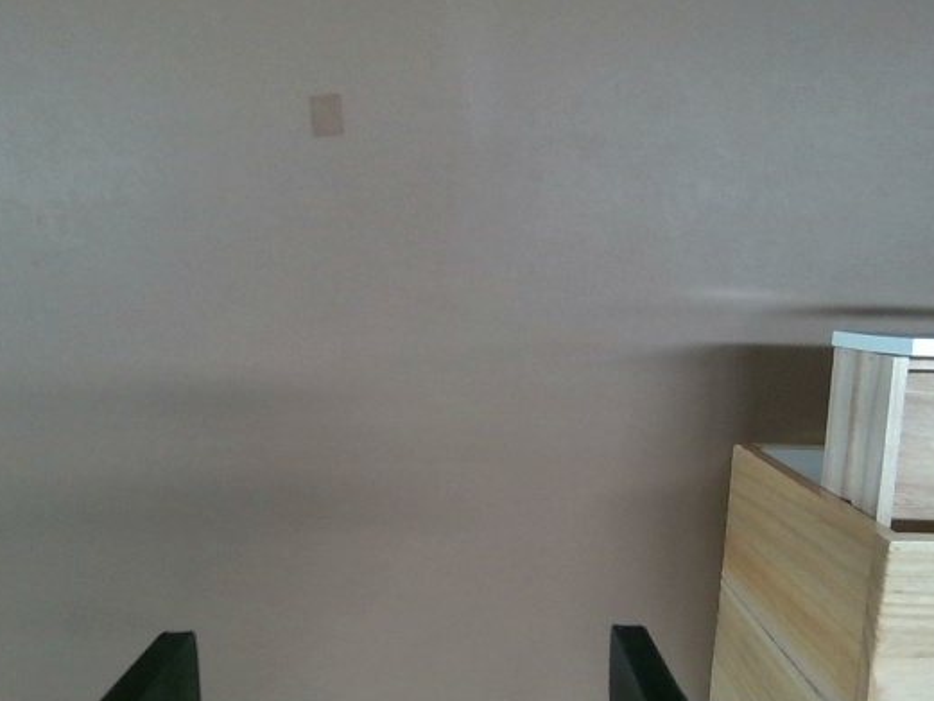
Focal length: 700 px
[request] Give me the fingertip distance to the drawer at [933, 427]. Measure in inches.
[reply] 15.8 in
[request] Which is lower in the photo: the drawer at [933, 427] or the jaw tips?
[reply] the jaw tips
